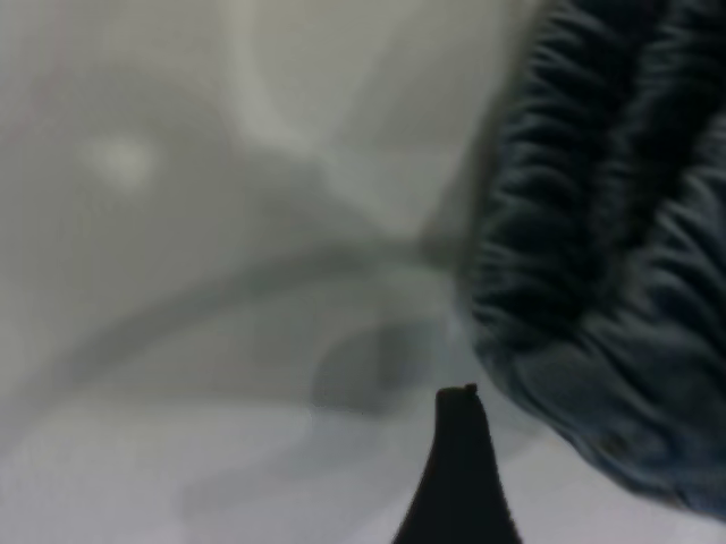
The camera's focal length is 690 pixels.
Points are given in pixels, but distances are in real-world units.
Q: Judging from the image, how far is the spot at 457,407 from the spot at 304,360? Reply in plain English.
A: I get 3.4 cm.
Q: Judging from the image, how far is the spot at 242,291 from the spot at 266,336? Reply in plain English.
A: I get 1.0 cm.
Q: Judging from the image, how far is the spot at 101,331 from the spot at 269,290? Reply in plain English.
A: I get 3.0 cm.
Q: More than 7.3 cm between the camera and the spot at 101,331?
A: yes
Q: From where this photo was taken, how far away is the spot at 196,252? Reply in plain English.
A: 12.2 cm, roughly.
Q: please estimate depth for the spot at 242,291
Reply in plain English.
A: About 12.7 cm from the camera.
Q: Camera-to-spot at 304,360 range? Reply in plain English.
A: It's about 13.5 cm away.
